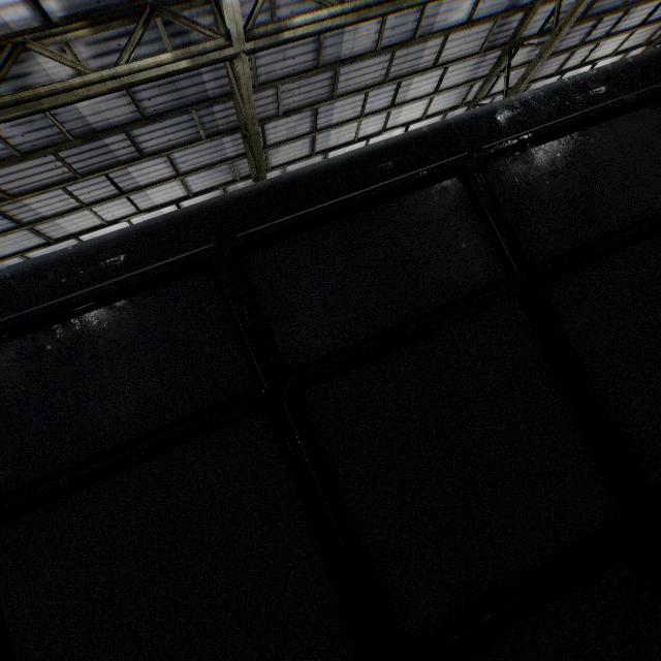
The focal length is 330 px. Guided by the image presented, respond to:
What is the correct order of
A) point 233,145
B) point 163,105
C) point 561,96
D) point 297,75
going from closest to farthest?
point 561,96, point 163,105, point 297,75, point 233,145

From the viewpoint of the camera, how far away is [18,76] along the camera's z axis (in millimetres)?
5156

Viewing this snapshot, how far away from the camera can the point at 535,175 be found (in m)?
2.64

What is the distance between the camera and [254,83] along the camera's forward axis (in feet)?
22.7

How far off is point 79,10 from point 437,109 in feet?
30.9

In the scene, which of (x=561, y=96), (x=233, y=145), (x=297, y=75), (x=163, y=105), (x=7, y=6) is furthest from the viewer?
(x=233, y=145)

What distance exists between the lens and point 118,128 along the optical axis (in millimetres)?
6574

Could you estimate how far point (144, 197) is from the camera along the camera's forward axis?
881cm

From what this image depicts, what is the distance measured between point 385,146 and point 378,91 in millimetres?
7926

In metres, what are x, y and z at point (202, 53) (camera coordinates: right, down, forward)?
(-1.88, -4.09, 4.87)

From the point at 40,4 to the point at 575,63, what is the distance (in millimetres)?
14819

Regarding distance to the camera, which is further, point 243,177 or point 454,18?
point 243,177

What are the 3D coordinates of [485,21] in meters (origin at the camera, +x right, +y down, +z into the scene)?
(3.69, -7.34, 7.84)

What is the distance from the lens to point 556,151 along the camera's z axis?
2691 millimetres

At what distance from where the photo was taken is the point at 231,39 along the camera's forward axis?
4785mm

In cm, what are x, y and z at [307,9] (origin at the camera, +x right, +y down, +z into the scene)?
(-42, -581, 599)

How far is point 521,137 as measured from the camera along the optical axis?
261cm

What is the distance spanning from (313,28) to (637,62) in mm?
4399

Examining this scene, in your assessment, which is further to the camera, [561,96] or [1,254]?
[1,254]

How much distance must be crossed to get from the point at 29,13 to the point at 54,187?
3.55 m

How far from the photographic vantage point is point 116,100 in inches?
241

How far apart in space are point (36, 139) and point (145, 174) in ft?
6.96

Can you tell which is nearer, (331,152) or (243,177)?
(243,177)
